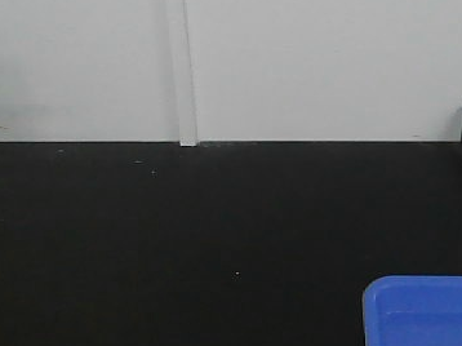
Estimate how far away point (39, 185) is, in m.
0.930
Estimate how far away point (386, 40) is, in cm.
95.1
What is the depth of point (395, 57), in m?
0.958
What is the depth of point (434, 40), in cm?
94.4
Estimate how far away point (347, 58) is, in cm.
96.5
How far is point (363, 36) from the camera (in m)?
0.947
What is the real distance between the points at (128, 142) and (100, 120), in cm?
5.6
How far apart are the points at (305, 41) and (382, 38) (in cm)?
11.6
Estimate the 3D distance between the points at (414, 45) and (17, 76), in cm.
61.3
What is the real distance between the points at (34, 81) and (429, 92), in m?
0.615
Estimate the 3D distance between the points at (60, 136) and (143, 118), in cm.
14.6
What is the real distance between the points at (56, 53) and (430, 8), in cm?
56.9
